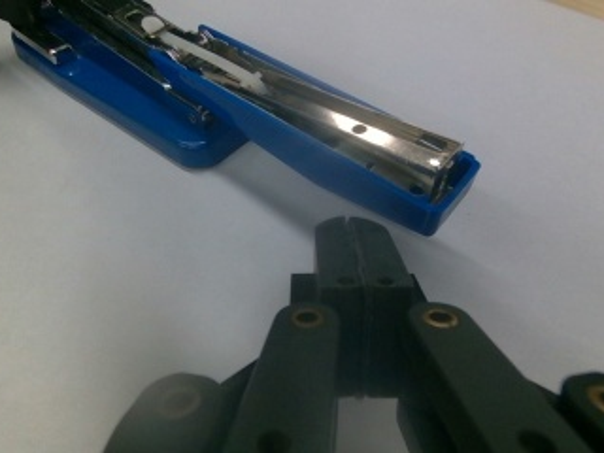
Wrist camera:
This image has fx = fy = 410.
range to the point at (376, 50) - 19.8cm
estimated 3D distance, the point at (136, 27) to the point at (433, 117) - 12.1cm
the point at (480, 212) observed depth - 14.1cm
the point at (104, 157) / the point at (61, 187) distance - 1.9cm
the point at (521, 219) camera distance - 13.9cm
